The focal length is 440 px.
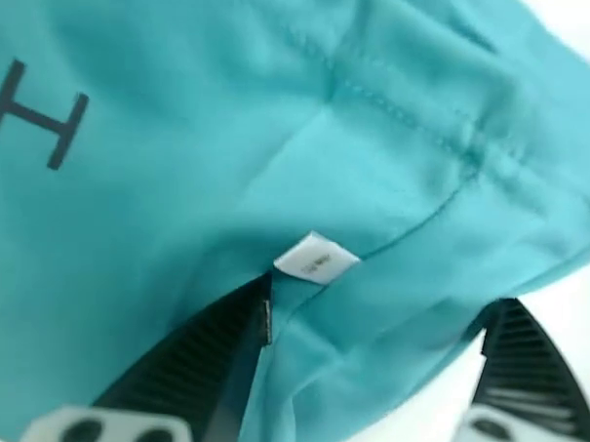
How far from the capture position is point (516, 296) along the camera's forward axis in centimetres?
11.8

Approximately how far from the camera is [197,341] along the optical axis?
100mm

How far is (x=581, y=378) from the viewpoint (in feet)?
0.409

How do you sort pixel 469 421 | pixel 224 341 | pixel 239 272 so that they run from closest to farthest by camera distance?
1. pixel 469 421
2. pixel 224 341
3. pixel 239 272

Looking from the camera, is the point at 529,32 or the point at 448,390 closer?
the point at 529,32

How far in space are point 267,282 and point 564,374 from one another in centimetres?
7.4

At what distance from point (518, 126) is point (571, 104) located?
0.013m

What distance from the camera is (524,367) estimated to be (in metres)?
0.091

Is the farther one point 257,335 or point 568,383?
point 257,335

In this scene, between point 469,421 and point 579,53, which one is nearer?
point 469,421

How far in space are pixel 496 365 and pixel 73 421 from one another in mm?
82

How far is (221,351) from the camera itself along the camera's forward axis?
0.320 feet

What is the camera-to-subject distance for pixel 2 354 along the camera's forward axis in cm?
12.8

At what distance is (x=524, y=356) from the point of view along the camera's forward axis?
0.094m

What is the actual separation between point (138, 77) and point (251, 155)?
0.034 meters

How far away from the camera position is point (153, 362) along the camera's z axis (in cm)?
9.3

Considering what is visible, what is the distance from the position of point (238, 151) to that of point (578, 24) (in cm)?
8.9

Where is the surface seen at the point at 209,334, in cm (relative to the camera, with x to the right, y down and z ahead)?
(-2.0, 2.6, 10.3)

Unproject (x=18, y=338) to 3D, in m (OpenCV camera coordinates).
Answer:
(-0.079, 0.034, 0.128)

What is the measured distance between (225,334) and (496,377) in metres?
0.060

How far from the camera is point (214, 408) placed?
82mm

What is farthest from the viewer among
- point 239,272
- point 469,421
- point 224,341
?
point 239,272

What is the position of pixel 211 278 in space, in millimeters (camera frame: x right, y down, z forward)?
(-25, 17, 130)
